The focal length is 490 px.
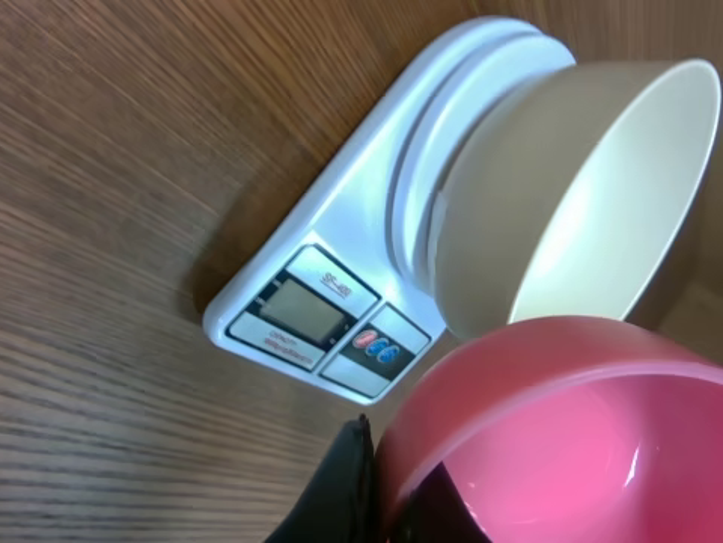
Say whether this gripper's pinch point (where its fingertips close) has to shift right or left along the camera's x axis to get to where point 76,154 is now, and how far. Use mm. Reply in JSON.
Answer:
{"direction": "left", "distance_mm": 95}

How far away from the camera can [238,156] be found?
0.638 feet

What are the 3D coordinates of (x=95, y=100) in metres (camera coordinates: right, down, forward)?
(-0.083, -0.053, 0.155)

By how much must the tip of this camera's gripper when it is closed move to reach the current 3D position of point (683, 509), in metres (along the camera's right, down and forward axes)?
(0.065, 0.017, 0.005)

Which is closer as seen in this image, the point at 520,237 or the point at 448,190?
the point at 520,237

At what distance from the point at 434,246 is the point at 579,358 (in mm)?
144

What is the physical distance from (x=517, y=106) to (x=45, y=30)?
0.524 feet

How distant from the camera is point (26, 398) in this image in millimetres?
188

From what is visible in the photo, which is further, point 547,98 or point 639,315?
point 639,315

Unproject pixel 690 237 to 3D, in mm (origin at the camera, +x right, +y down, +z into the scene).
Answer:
(506, -52, 720)

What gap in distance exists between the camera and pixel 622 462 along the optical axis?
0.345 feet

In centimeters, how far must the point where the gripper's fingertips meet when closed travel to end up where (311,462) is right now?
26.4

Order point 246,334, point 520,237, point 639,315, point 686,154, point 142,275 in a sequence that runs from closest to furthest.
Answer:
point 520,237
point 142,275
point 246,334
point 686,154
point 639,315

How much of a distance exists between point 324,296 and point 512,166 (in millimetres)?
104

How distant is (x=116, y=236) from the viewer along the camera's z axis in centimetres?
18.0

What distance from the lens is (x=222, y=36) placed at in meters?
0.169

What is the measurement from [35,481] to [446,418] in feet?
0.695

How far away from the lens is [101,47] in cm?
15.0

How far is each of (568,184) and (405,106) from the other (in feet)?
0.267

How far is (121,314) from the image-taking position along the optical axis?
195 mm

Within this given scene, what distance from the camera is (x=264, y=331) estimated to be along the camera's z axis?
222 mm

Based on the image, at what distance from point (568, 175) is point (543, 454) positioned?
0.094 meters

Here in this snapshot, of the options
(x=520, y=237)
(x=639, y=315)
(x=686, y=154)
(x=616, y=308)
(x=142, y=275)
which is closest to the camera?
(x=520, y=237)

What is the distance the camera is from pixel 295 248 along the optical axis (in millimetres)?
205

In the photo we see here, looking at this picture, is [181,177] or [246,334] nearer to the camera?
[181,177]

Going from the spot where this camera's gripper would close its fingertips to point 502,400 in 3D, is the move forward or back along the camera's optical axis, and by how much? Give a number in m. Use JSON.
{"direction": "back", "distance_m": 0.027}

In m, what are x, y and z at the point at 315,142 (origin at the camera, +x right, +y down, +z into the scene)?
(-0.020, -0.056, 0.214)
